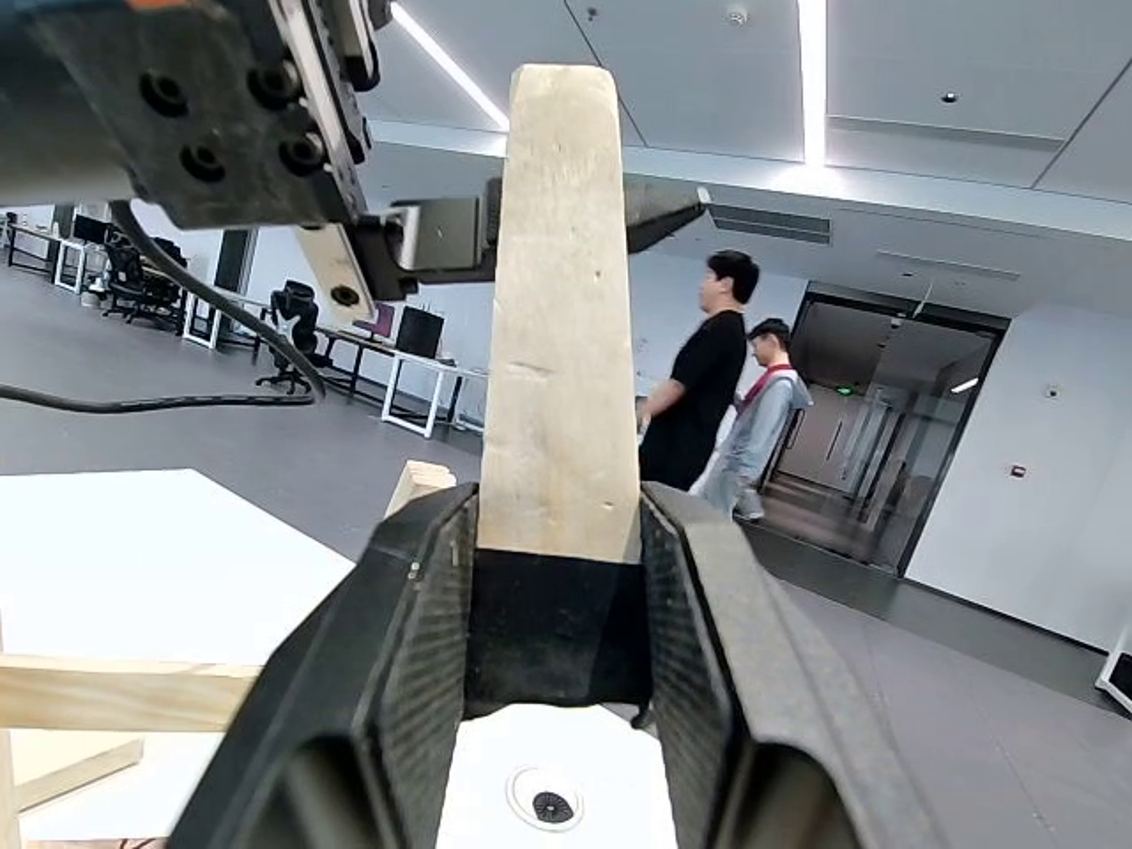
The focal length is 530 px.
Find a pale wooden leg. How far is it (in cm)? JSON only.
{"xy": [559, 481], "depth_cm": 9.2}
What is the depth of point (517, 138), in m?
0.116
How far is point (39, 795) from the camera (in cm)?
28.2
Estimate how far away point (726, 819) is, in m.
0.057
